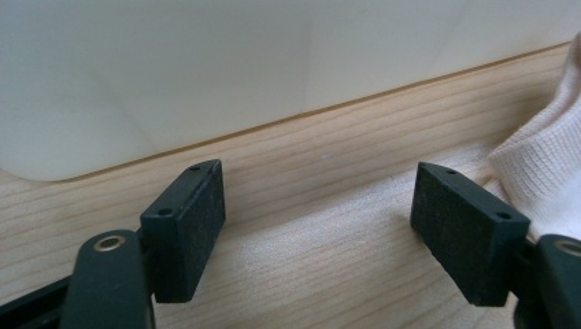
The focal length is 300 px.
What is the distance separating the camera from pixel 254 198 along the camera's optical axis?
109mm

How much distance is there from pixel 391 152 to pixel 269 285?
0.069 meters

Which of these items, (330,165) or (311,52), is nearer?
(311,52)

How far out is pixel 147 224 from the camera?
62 mm

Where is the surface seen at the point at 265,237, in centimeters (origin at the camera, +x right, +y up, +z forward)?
(-0.9, -2.5, 10.2)

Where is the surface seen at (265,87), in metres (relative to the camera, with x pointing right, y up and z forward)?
(-0.009, 0.027, 0.101)

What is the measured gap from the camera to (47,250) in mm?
99

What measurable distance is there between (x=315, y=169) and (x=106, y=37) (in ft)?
0.253

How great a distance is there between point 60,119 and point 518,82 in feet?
0.603

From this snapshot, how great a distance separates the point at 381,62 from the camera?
0.364 ft

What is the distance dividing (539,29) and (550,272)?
124 millimetres

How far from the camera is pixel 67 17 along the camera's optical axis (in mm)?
62

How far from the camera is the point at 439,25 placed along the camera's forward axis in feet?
0.340

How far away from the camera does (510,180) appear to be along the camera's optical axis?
0.327ft

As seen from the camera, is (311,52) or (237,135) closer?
(311,52)

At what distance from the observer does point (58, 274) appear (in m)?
0.096

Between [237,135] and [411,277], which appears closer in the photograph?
[411,277]
